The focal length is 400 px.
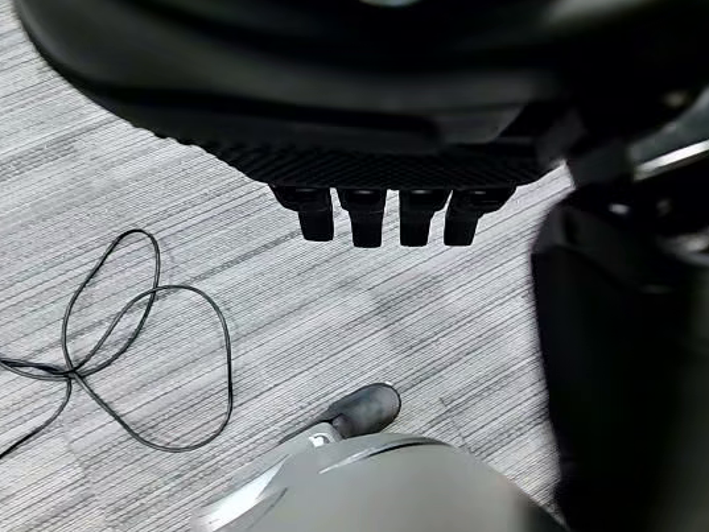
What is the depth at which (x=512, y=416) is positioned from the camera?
566 millimetres

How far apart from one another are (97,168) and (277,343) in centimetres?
38.6

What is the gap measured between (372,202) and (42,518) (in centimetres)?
70.7

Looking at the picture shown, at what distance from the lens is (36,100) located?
0.702 metres

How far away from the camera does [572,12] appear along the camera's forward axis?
0.043 m

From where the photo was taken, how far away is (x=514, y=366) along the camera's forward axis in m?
0.584

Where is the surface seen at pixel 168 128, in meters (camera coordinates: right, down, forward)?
(-0.028, -0.021, 0.067)

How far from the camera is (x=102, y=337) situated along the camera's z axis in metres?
0.620

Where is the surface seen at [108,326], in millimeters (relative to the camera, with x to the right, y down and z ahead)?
(-350, 89, 623)

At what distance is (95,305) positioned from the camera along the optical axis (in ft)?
2.065

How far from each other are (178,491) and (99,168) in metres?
0.494

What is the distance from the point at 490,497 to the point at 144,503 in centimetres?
61.1

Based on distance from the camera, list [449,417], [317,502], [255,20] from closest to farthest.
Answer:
[255,20], [317,502], [449,417]

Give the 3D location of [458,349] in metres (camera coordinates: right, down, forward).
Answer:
(0.159, 0.127, 0.592)

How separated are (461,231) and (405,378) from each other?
48.2 centimetres

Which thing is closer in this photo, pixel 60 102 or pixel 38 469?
pixel 38 469

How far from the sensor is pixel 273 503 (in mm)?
182

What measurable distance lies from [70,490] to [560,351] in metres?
0.724

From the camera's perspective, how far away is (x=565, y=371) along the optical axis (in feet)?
0.193

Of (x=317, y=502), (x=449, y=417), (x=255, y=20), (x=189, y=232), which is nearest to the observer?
(x=255, y=20)

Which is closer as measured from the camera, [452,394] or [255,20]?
[255,20]

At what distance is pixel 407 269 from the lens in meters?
0.637

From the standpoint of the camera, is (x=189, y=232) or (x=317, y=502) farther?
(x=189, y=232)
